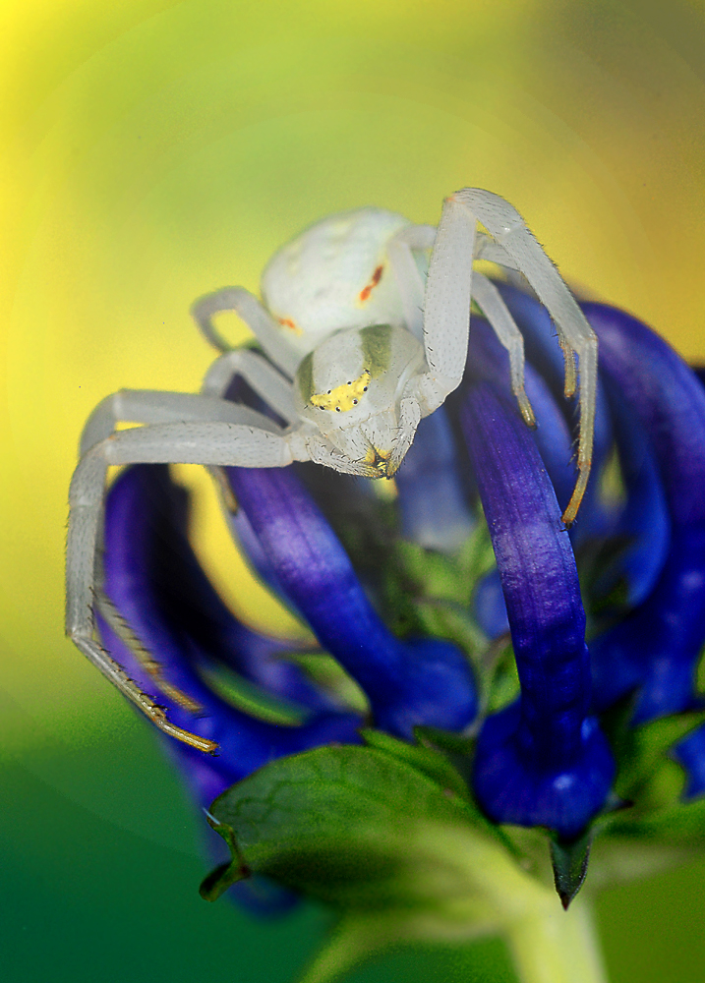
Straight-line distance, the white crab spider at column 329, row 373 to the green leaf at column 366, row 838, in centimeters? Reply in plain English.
As the crow flies, the white crab spider at column 329, row 373 to the green leaf at column 366, row 838 is 1.3 cm.
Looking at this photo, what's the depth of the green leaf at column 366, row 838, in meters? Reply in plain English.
The green leaf at column 366, row 838 appears at a camera distance of 0.030 m.
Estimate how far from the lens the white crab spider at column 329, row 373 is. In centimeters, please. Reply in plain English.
Looking through the camera, the white crab spider at column 329, row 373 is about 3.5 cm away.
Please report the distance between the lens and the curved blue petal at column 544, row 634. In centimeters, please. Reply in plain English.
Looking through the camera, the curved blue petal at column 544, row 634 is about 2.9 cm away.
